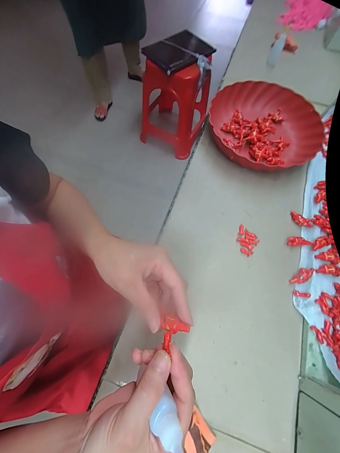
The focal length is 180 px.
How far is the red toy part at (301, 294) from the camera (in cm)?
29.2
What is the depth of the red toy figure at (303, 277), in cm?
30.1
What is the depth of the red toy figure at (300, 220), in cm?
34.1
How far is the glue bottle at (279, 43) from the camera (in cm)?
48.4
